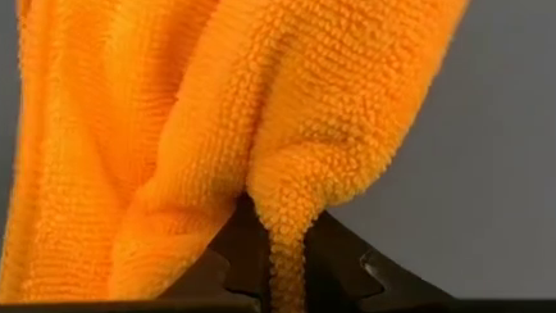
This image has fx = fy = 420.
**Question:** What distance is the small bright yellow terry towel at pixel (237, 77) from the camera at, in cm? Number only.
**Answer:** 9.0

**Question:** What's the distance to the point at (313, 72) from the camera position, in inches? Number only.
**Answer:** 3.5

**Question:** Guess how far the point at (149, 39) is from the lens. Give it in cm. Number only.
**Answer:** 10.1

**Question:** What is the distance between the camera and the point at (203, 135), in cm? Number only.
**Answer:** 9.4

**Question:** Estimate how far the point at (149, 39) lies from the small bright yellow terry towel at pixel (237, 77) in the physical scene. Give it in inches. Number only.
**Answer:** 1.1

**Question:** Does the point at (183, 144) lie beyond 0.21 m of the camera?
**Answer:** No.

